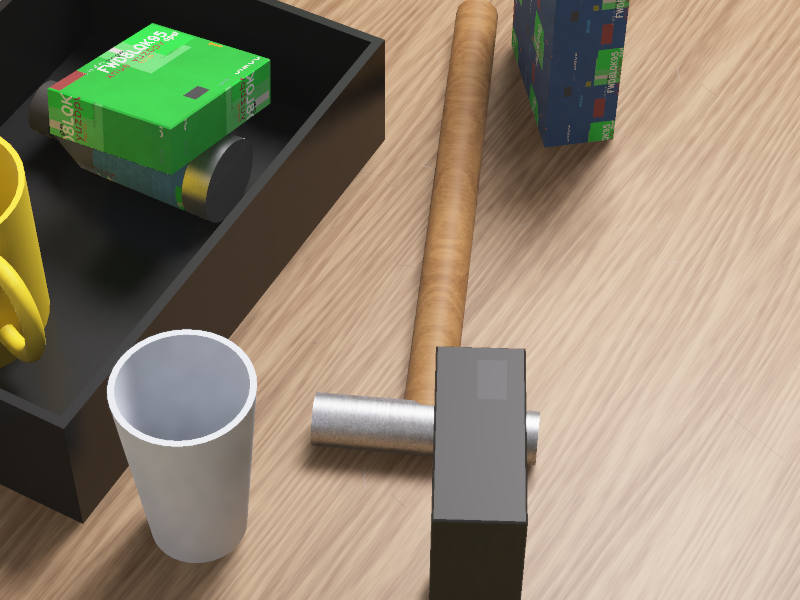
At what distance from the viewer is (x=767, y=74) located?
1.161 m

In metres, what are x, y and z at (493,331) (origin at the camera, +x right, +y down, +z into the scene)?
(0.049, 0.016, 1.031)

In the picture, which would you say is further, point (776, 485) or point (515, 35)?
point (515, 35)

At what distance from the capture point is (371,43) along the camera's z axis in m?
1.065

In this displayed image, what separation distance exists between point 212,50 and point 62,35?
13.0 cm

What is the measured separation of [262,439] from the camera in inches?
38.74

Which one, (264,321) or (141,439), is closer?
(141,439)

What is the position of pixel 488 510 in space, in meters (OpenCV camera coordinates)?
(0.034, 0.080, 0.753)

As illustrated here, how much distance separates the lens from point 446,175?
107.1 cm

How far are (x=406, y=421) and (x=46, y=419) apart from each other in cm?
17.5

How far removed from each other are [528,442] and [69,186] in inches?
12.21

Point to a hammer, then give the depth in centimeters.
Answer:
(438, 263), 102.8 centimeters

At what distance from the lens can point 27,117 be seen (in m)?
1.130

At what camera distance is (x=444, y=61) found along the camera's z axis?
1.167 meters

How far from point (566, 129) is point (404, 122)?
0.307 feet

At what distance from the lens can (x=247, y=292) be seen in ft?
3.368

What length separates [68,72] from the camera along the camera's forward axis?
45.48 inches

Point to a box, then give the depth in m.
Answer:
[479, 474], 0.764 m

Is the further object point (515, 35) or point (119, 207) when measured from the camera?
point (515, 35)
